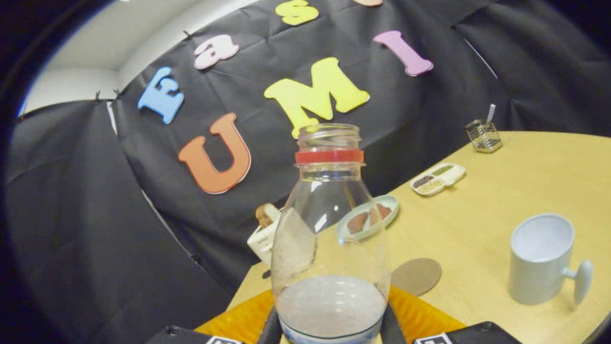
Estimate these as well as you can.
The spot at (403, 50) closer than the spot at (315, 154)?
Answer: No.
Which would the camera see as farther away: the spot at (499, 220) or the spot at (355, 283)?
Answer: The spot at (499, 220).
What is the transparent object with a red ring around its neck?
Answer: It is an open bottle.
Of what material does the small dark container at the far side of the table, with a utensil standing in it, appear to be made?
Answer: Metal wire or mesh.
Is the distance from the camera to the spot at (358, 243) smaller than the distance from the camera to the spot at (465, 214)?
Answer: Yes.
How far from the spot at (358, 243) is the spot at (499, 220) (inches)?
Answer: 13.9 inches.
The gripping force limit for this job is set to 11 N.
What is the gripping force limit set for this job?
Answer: The gripping force limit is set to 11 N.
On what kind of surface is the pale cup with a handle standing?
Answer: A light wooden-coloured tabletop.
